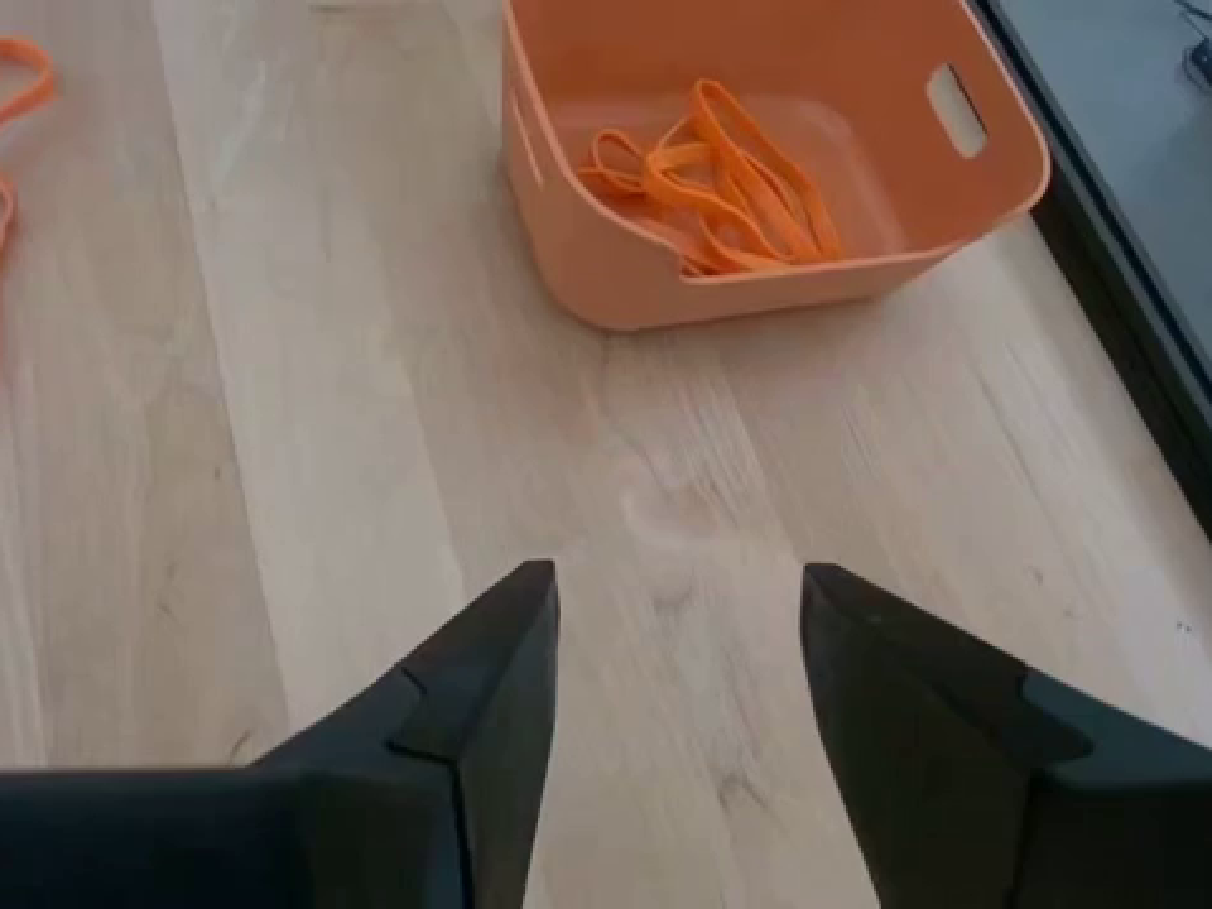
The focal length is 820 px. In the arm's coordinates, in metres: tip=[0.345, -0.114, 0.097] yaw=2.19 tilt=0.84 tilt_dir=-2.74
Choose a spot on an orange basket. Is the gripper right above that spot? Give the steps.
Orange basket: at (831, 64)
Going straight down, the gripper lands at: (543, 711)
Error right in the image: about 0.090 m
Error up in the image: about 0.219 m
Image right, in the arm's axes = (cos(yaw), sin(yaw)) = (cos(2.19), sin(2.19)) = (-0.580, 0.814)
Image up, in the arm's axes = (-sin(yaw), cos(yaw)) = (-0.814, -0.580)
Move = error right * image right + error up * image up = 0.090 * (-0.580, 0.814) + 0.219 * (-0.814, -0.580) = (-0.230, -0.054) m
New position = tip + move = (0.345, -0.114) + (-0.230, -0.054) = (0.115, -0.168) m
Length of the move = sqrt((-0.230)^2 + (-0.054)^2) = 0.236 m
Lined up (within 0.02 m)? 0.236 >= 0.02, so no
